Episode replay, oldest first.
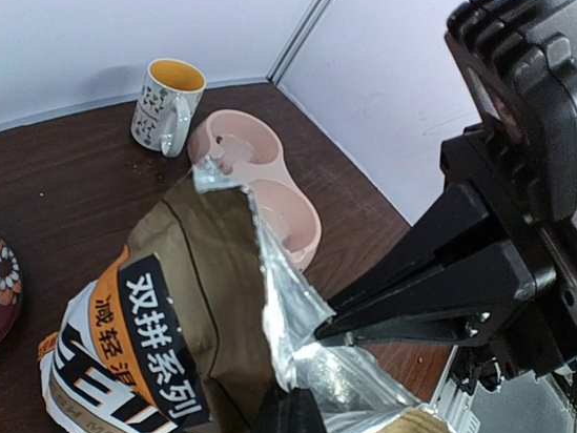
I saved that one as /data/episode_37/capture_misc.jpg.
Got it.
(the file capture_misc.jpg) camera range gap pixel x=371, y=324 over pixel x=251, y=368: 27mm.
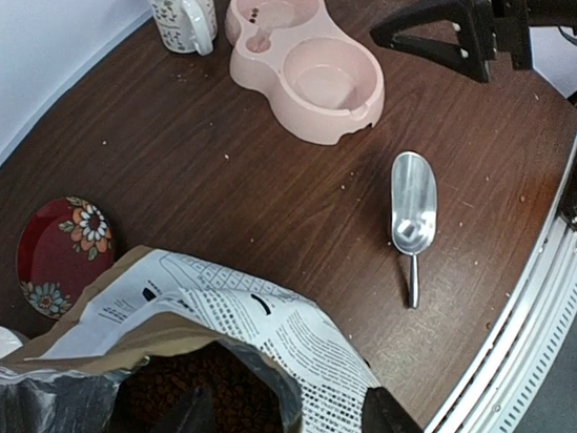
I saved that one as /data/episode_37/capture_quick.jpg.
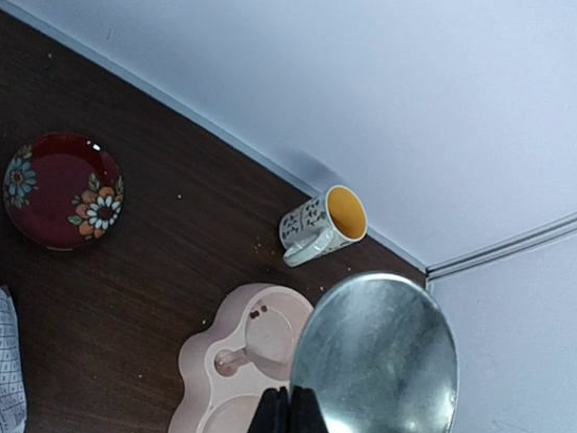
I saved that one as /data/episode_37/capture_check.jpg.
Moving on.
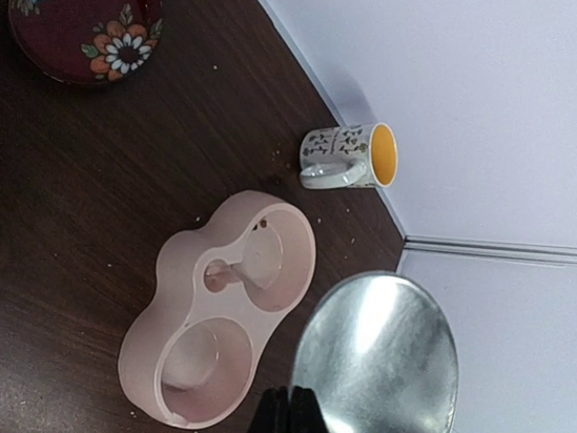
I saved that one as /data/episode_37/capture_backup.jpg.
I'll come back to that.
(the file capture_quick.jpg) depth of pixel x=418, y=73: 494mm.
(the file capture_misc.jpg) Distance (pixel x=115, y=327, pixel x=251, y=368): 50mm.
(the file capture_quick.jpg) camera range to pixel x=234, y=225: 420mm.
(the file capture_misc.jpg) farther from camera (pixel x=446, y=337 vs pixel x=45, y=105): Pixel x=45, y=105.
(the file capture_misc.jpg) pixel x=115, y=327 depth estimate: 103mm.
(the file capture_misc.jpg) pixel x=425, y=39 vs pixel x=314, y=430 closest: Pixel x=314, y=430.
